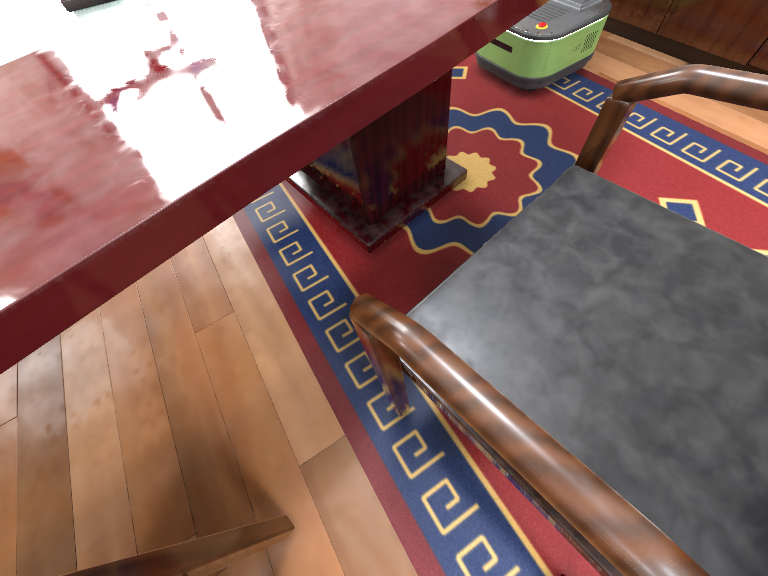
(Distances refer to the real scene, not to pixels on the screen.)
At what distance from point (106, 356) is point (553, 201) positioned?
1.378 meters

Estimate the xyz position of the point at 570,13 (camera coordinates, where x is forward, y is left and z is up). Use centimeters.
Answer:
(139.0, -79.7, 117.3)

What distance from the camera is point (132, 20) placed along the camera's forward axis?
501 mm

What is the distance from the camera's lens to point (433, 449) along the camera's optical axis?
2.750ft

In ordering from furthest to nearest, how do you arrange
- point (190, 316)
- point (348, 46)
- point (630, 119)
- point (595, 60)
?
point (595, 60) > point (630, 119) > point (190, 316) > point (348, 46)

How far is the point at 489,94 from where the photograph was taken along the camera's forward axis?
157.9 centimetres

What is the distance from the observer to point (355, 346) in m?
1.002

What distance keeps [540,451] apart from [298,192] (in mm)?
1346

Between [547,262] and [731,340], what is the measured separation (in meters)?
0.249

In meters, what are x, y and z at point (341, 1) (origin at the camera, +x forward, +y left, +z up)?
(0.452, 0.059, 0.398)

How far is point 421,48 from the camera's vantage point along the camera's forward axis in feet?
1.195

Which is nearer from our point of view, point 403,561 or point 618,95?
point 618,95

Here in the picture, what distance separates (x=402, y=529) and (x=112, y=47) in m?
1.044

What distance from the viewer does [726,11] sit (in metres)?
1.314

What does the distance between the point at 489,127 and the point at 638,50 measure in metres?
0.952

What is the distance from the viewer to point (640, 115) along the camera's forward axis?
1.389 meters

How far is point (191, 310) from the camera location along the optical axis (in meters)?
1.135

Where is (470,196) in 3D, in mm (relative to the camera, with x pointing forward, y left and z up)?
(1261, -335, 355)

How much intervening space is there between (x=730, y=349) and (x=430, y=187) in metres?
0.974

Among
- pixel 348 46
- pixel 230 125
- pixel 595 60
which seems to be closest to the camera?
pixel 230 125

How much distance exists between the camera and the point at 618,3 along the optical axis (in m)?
1.597

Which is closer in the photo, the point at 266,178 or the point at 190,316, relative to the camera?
the point at 266,178
